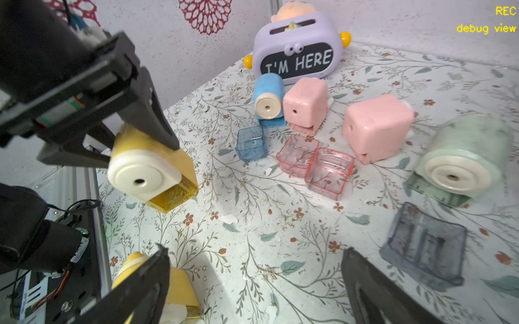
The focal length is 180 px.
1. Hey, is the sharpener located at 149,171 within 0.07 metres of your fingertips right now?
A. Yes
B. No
B
